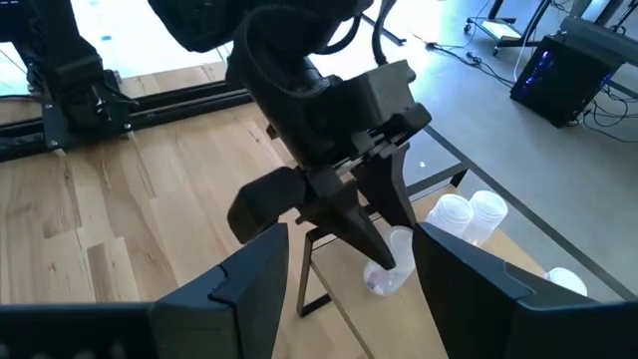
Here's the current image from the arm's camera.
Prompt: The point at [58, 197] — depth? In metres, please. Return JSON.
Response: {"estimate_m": 0.471}

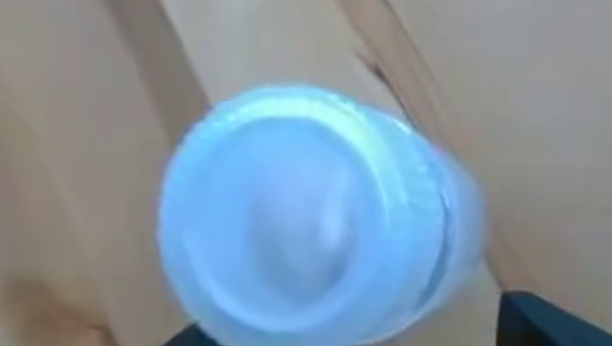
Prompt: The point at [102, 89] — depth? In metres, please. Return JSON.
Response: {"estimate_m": 0.163}

